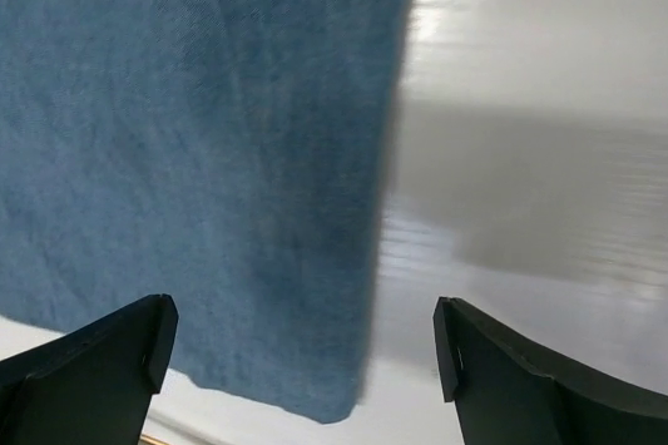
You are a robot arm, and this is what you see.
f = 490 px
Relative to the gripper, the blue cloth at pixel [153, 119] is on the left.
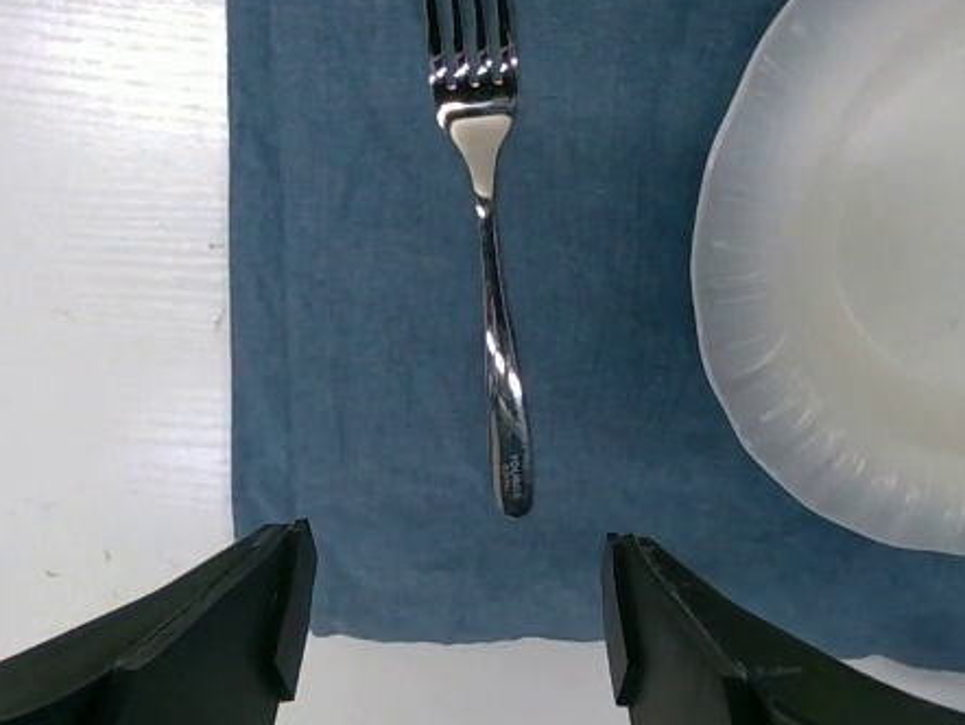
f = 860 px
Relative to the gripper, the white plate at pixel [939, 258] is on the right.
